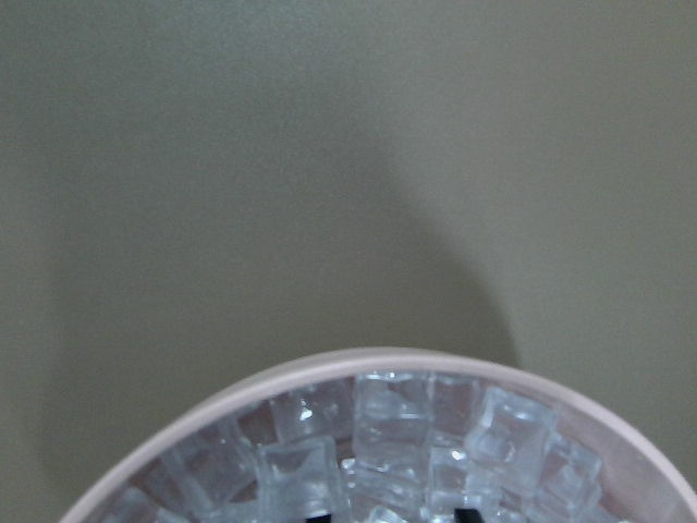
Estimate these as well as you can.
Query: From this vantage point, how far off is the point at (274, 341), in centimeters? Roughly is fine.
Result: 21 centimeters
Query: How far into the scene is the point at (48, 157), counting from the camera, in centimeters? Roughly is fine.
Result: 20 centimeters
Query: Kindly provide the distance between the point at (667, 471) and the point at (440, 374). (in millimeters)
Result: 63 millimeters
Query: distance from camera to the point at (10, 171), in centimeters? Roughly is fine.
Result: 19 centimeters
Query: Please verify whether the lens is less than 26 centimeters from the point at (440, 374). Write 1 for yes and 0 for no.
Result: 1
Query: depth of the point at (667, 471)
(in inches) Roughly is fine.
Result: 5 inches
